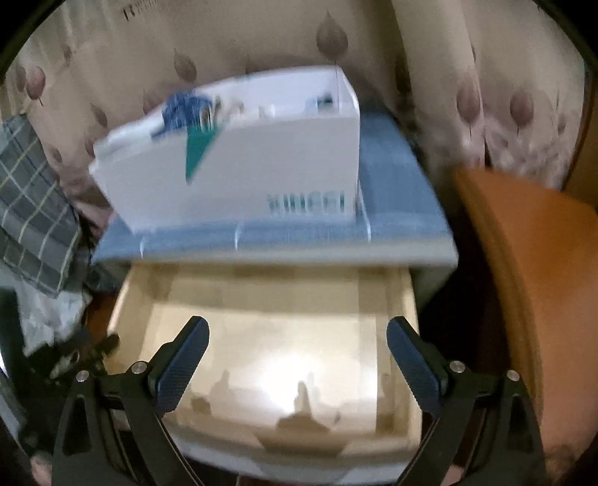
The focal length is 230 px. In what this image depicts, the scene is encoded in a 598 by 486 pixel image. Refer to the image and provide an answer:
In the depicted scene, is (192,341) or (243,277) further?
(243,277)

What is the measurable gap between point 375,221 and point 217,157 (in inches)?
6.15

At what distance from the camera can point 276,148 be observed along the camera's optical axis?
16.1cm

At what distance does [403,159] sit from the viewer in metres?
0.28

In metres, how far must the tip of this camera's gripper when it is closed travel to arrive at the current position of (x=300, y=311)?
0.20

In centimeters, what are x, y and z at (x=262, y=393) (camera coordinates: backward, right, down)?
(-26.2, -4.7, 18.3)

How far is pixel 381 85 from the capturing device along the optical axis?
1.083 feet

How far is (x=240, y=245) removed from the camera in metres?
0.22

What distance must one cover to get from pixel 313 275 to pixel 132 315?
0.31m

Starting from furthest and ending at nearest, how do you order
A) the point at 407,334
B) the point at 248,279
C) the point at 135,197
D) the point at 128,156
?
the point at 248,279, the point at 135,197, the point at 128,156, the point at 407,334

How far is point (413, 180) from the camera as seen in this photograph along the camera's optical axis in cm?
25.0

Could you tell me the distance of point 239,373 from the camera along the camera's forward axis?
0.28 metres

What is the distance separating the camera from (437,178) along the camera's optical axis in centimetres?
35.8

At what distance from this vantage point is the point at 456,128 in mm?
256

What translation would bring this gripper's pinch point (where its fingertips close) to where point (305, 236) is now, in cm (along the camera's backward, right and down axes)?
(-8.7, 0.6, -5.3)

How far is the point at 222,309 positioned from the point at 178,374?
279 mm

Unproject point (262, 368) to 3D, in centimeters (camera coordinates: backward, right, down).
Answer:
(-28.2, -4.7, 15.4)

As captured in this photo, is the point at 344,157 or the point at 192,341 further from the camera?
the point at 344,157

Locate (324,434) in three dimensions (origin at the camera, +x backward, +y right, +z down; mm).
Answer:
(-221, 33, 224)

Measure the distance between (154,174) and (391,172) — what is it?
271 mm

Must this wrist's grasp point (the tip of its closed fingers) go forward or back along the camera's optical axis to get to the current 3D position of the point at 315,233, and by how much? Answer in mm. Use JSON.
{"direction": "forward", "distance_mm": 87}

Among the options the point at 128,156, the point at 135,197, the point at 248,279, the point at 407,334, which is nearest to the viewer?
the point at 407,334

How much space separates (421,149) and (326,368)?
39.1 centimetres

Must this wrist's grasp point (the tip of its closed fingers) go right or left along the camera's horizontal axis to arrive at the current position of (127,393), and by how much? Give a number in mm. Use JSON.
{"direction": "left", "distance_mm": 56}

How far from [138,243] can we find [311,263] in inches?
8.54

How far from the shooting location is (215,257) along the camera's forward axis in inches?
8.72

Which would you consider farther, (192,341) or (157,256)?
(157,256)
